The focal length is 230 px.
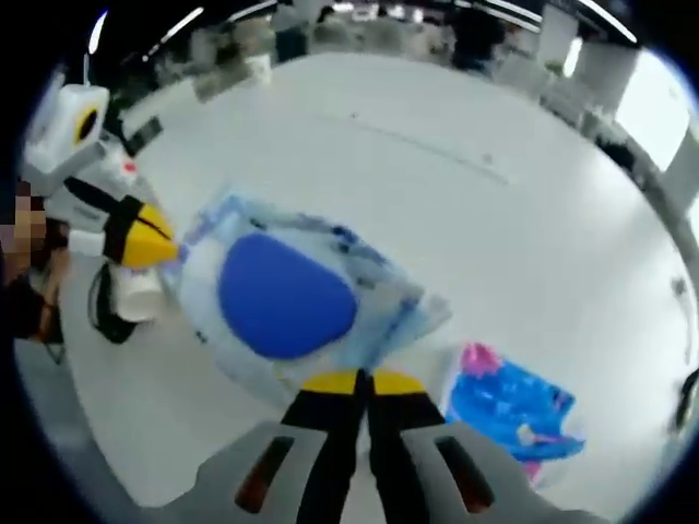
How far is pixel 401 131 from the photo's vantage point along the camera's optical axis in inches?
10.68

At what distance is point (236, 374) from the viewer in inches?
5.21

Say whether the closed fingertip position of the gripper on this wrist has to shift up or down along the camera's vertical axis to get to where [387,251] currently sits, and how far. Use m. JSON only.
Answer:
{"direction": "up", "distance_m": 0.067}

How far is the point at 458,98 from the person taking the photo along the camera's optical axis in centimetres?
35.9

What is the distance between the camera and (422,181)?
22.1cm

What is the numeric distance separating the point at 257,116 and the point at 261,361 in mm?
390

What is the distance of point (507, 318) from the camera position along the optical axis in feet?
0.51

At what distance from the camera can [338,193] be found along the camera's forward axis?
212mm

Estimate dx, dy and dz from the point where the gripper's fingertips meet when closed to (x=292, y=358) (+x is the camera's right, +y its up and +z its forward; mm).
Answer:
(-55, -4, 9)

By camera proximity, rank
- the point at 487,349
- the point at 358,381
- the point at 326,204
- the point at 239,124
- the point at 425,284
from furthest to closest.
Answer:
1. the point at 239,124
2. the point at 326,204
3. the point at 425,284
4. the point at 487,349
5. the point at 358,381

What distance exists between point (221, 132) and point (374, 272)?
14.46 inches

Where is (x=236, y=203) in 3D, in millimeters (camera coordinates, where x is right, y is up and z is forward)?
(-126, 64, 206)

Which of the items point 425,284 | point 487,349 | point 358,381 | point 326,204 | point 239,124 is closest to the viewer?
point 358,381

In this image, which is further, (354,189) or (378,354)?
(354,189)

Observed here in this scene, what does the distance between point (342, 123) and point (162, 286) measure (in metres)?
0.30

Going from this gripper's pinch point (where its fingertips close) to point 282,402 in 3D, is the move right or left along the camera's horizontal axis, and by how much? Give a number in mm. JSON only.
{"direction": "left", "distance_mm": 62}

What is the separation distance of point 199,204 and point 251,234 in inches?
4.23

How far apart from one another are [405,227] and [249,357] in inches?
6.25

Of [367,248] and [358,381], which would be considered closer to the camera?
[358,381]

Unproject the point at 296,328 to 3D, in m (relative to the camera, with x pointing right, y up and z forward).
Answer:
(-0.042, -0.040, 0.144)

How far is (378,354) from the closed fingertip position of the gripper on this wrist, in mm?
13

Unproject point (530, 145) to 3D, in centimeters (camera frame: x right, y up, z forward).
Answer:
(30.0, 21.4, 28.7)

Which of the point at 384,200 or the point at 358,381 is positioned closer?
the point at 358,381

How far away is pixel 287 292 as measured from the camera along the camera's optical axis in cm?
15.3

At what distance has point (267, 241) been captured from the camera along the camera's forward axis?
6.82 inches

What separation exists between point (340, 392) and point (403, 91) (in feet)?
1.62

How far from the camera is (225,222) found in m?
0.19
